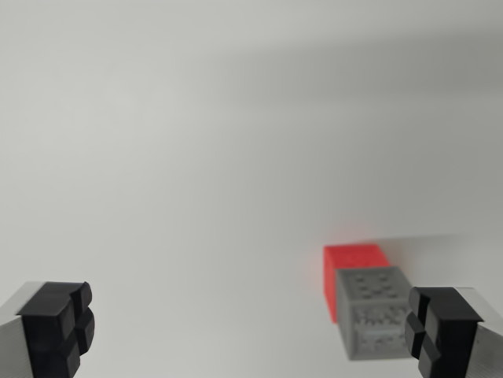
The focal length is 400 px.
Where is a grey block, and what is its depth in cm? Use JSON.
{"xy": [372, 294], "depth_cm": 31.5}
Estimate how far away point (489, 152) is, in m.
0.376
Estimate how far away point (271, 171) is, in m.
0.384
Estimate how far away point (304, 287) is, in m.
0.419
